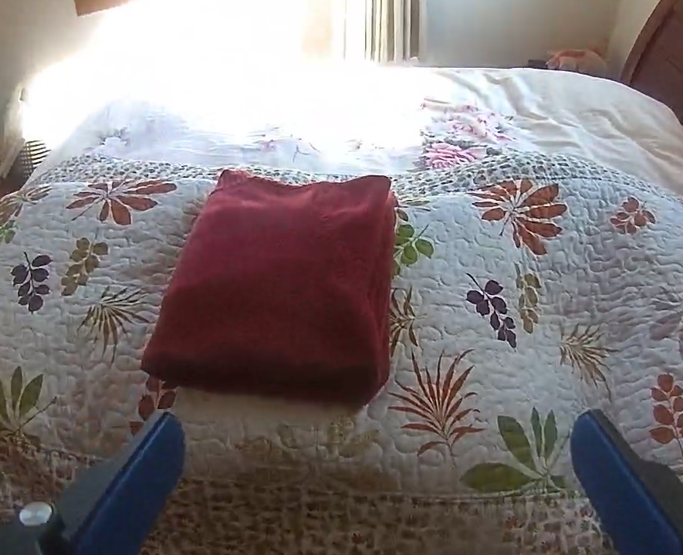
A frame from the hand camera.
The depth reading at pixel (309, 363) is 41.9 centimetres.
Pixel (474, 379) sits 45.5 centimetres from the camera.
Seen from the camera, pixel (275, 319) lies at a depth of 44.1 centimetres.
